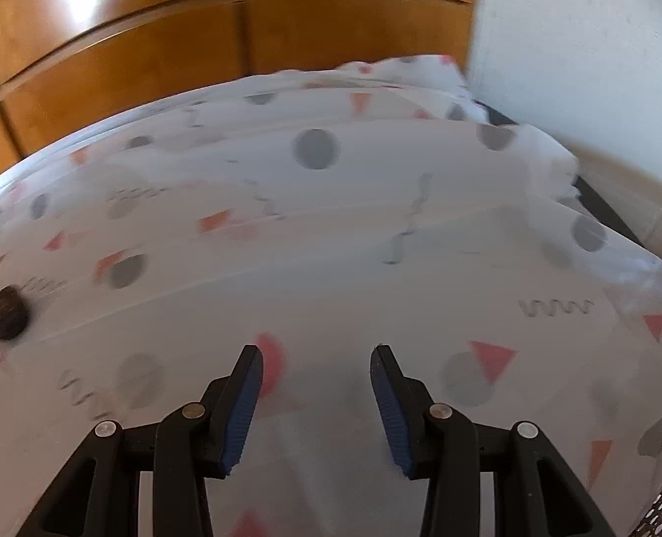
Please report the distance between the lens and the spot at pixel (380, 432).
A: 22.9 centimeters B: 11.5 centimeters
B
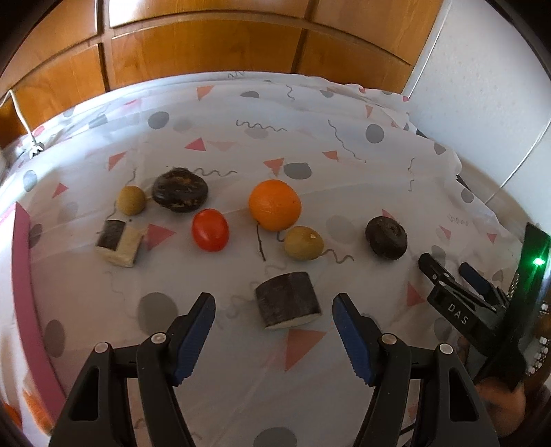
Please report the distance between the lens and the spot at pixel (198, 162).
A: 19.9 centimeters B: 37.5 centimeters
A
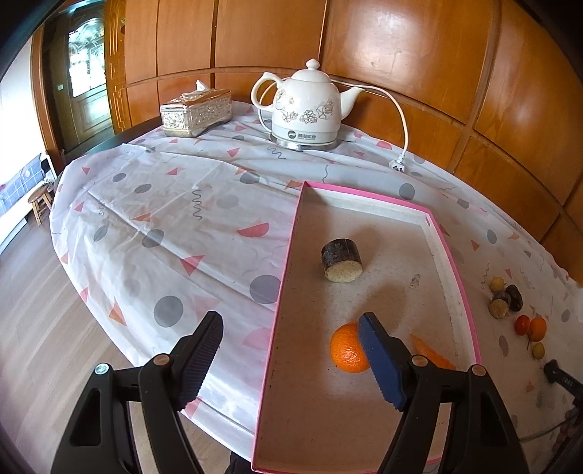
Please report the distance between the lens and the spot at pixel (263, 100).
A: 107.0 centimeters B: 50.6 centimeters
B
